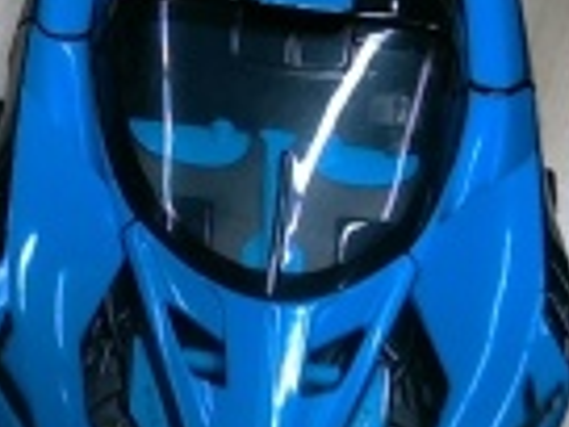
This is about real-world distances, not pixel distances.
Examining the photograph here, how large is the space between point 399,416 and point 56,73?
55mm

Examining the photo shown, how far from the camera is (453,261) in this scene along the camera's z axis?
0.104m

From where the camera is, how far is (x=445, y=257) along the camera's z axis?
10.4cm

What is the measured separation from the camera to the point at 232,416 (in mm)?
94

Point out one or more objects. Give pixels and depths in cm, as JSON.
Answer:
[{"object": "bodywork", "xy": [265, 328], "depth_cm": 9.7}]

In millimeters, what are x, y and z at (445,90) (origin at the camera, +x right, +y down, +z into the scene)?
(18, -14, 113)

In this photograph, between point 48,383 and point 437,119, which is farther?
point 437,119

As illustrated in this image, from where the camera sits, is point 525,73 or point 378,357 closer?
point 378,357

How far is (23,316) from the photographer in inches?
3.62

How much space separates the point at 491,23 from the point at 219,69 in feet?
0.119

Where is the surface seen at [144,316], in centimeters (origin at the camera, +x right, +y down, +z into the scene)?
(-1.5, 1.1, 9.6)

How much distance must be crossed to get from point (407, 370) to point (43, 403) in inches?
1.52

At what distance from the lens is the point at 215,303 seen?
97 mm

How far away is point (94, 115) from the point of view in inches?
4.09

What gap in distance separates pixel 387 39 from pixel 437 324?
0.034m

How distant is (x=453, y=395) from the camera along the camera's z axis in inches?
3.86

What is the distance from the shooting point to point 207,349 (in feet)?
0.313

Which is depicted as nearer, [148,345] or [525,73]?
[148,345]
